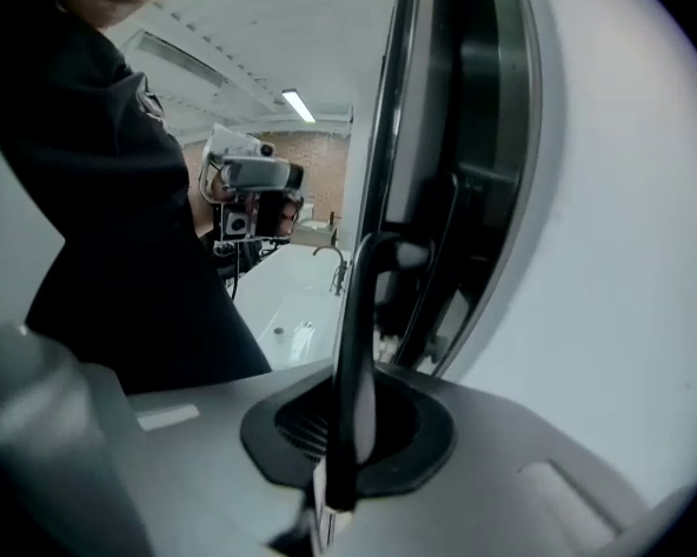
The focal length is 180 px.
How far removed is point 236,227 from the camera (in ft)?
0.695

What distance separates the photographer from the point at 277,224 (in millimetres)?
208

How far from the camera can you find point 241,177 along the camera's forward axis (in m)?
0.147

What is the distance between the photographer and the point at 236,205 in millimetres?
203

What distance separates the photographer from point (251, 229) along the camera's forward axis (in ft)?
0.747

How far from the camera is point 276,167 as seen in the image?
13.9 centimetres

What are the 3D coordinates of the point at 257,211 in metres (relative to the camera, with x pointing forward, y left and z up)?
(0.213, 0.122, 0.089)

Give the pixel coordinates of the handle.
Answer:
(359, 294)

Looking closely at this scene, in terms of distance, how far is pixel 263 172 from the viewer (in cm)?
14.3

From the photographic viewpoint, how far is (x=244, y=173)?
146 mm
